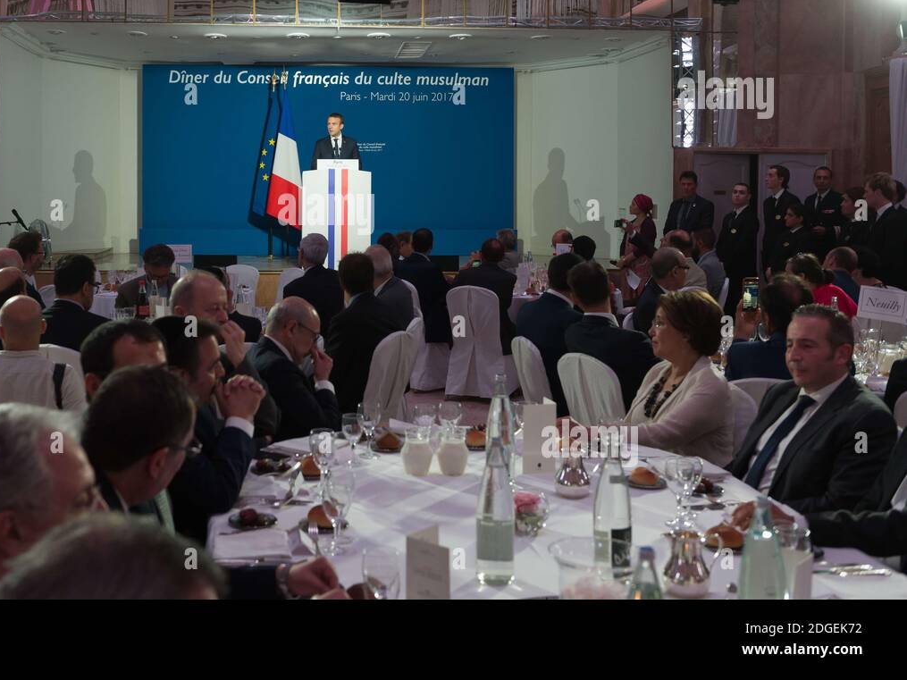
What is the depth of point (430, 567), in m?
2.07
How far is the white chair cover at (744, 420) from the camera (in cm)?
404.3
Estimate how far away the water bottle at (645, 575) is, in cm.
185.7
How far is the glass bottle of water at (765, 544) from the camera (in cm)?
197.3
